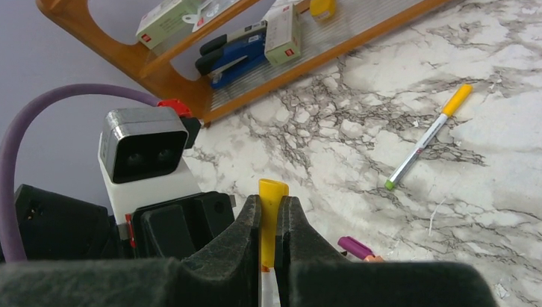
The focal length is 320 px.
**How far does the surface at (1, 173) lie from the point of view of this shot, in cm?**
The surface at (1, 173) lies at roughly 16.8 centimetres from the camera.

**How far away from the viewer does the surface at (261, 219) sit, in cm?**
In camera coordinates, the surface at (261, 219) has a depth of 12.4 centimetres.

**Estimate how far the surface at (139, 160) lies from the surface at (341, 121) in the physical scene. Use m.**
The 3D distance between the surface at (341, 121) and the surface at (139, 160) comes to 0.307 metres.

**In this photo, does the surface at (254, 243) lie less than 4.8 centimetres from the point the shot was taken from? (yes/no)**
No

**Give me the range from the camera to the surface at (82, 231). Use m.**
The camera sees the surface at (82, 231) at a depth of 0.235 metres.

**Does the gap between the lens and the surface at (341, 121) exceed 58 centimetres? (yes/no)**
No

